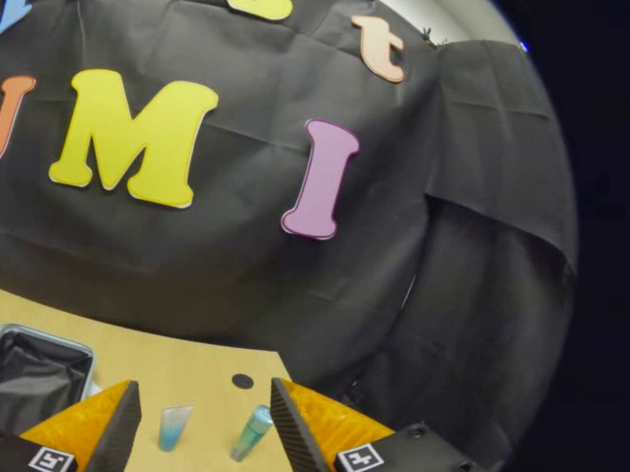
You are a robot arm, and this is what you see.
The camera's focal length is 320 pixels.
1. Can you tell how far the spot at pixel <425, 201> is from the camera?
105.3 centimetres
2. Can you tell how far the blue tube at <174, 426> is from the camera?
36.5 centimetres
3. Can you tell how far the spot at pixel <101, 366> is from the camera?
52.0 centimetres
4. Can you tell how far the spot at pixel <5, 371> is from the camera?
32.3 centimetres
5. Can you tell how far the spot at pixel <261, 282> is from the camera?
83.8 centimetres
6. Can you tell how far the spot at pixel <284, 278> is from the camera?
86.5 centimetres
